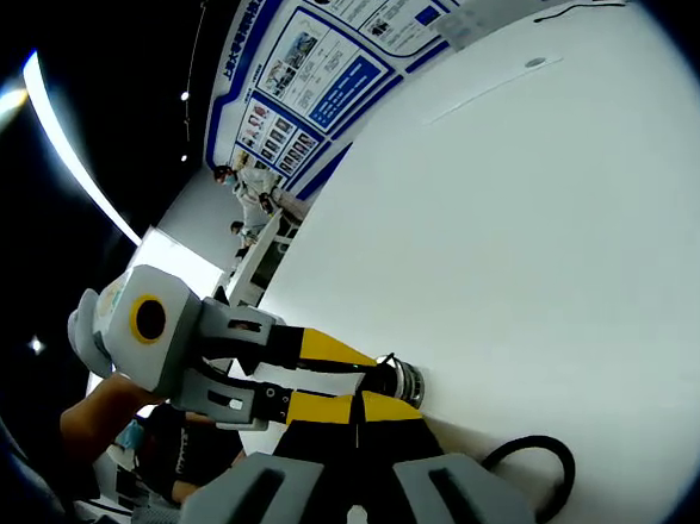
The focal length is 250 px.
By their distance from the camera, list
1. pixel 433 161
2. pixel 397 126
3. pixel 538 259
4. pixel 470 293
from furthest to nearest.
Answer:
pixel 397 126, pixel 433 161, pixel 470 293, pixel 538 259

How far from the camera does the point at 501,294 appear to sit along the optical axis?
12.1 cm

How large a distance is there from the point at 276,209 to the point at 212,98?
6.560 ft

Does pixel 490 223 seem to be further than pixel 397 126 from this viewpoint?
No

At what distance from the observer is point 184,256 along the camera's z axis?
11.383 ft

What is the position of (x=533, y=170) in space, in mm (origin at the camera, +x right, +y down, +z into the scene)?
(134, -70, 140)

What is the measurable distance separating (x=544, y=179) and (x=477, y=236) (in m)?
0.068

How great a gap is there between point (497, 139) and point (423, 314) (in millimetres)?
186

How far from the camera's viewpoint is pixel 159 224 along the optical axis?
3.323m

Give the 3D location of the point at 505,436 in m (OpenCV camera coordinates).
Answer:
(0.068, 0.076, 0.075)

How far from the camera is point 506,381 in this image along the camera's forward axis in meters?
0.091

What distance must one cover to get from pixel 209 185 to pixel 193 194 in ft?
1.082

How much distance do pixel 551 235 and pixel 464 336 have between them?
79 millimetres

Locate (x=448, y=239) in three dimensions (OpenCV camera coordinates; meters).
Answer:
(0.076, -0.018, 0.184)

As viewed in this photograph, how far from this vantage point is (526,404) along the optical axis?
0.076m

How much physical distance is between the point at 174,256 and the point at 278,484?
438.0 cm

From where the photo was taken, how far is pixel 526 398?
0.078m

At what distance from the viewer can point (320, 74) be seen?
1.894 metres

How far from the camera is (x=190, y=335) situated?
0.463 feet

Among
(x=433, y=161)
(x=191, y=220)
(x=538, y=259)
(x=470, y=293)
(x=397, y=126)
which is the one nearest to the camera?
(x=538, y=259)

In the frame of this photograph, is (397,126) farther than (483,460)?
Yes

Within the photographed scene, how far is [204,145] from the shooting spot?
10.902 feet

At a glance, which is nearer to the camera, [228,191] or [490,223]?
[490,223]
